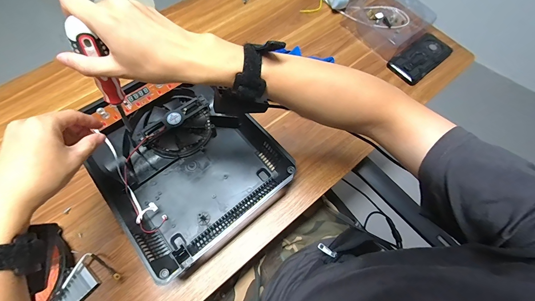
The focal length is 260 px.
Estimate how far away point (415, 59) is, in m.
0.616
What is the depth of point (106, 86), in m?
0.312
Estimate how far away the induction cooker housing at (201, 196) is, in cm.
46.8
